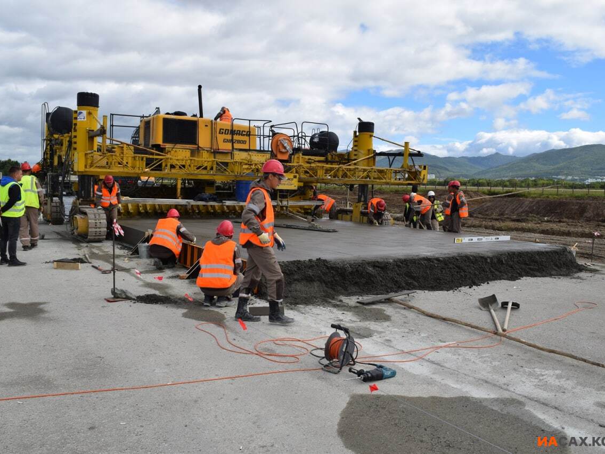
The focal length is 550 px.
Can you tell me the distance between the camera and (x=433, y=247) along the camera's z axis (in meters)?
11.3

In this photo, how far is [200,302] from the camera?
7.92 meters

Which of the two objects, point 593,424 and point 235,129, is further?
point 235,129

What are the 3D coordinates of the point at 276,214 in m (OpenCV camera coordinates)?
(-0.88, -0.42, 18.74)

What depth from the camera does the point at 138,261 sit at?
11677 mm

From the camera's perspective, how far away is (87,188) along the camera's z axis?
1632 cm

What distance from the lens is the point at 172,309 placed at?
7.48 m

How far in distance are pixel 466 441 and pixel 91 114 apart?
14728mm

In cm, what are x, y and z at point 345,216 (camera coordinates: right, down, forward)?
(160, -39, 2076)

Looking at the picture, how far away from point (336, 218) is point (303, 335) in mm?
14895

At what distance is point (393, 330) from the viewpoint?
6763 millimetres

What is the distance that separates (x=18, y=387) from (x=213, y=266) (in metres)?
3.34

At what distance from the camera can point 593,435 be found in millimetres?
4039

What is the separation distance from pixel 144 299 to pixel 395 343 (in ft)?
12.1

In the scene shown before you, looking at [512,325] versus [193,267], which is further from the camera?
[193,267]

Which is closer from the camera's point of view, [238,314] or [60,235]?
[238,314]

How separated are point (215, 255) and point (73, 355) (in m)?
2.61

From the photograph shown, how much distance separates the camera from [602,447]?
152 inches

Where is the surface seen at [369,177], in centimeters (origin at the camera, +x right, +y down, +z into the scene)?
(243, -179, 2002)

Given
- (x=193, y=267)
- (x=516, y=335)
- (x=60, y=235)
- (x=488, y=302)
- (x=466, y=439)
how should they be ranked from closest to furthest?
(x=466, y=439) < (x=516, y=335) < (x=488, y=302) < (x=193, y=267) < (x=60, y=235)

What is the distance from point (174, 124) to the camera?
59.1ft

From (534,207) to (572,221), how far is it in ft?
23.8

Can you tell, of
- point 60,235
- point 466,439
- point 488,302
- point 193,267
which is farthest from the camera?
point 60,235
